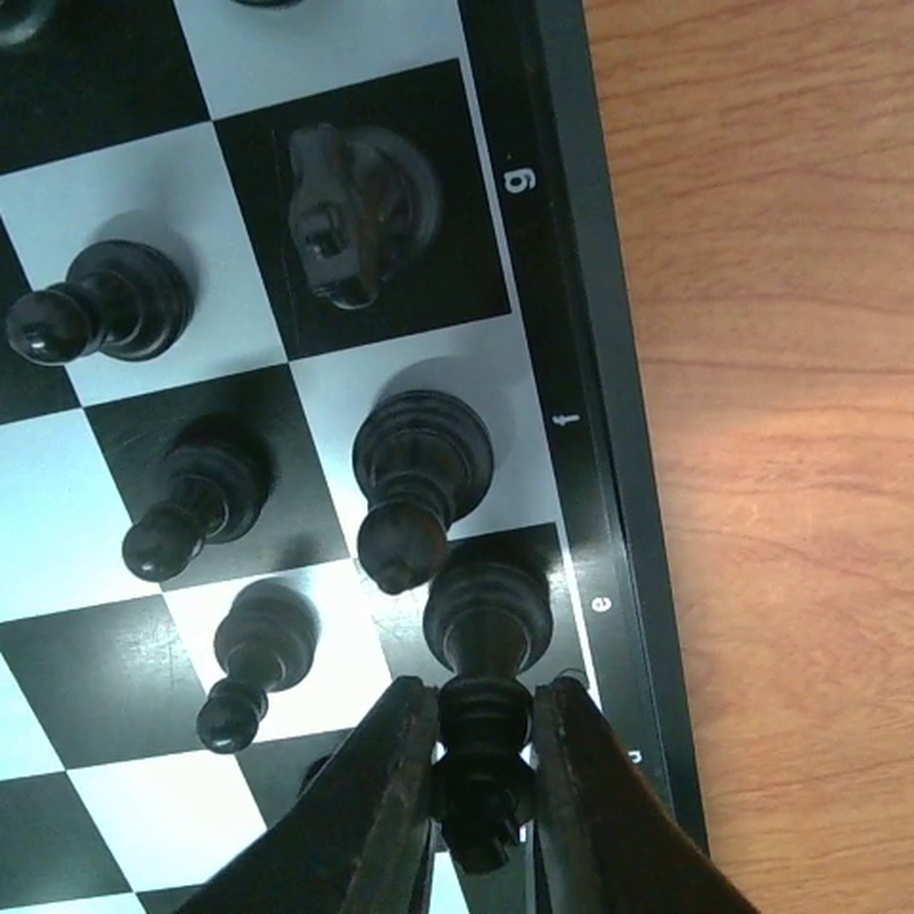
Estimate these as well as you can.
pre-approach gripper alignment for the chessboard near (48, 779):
3 inches to the left; 2 inches down.
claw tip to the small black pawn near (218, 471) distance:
2 inches.
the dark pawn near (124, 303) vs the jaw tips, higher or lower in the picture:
Higher.
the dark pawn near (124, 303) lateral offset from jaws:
2 inches to the left.
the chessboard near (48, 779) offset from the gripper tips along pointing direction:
1 inch.
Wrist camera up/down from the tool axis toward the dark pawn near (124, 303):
Up.
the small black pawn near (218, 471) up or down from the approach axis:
The gripper should go up.
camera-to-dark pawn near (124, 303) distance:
4 inches.
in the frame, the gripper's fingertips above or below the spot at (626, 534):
Below.
